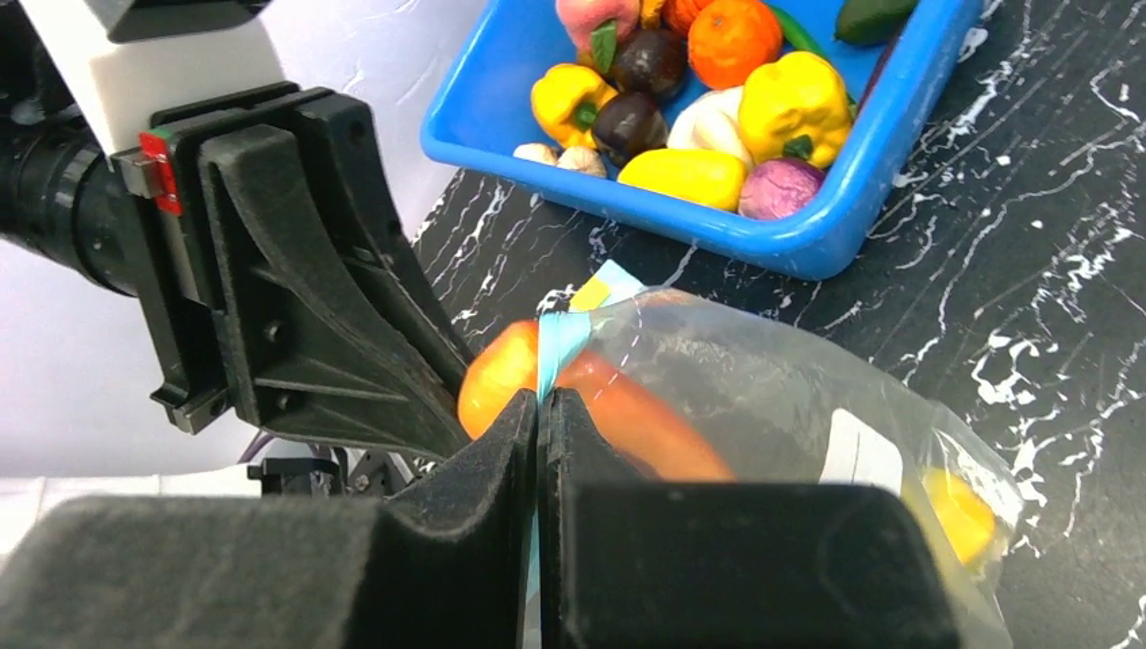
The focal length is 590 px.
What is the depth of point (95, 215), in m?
0.171
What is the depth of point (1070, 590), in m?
0.276
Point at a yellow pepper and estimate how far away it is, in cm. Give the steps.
Position in the image: (570, 95)
Opposite edges: (555, 139), (584, 66)
Size in the image = sqrt((584 - 555)^2 + (139 - 66)^2) = 79 px
True size ≈ 6.7 cm
Depth = focal length * true size / size in the image = 590 * 6.7 / 79 = 50.0 cm
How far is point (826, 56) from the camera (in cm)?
44.2
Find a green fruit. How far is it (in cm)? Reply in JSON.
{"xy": [865, 26], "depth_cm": 40.4}
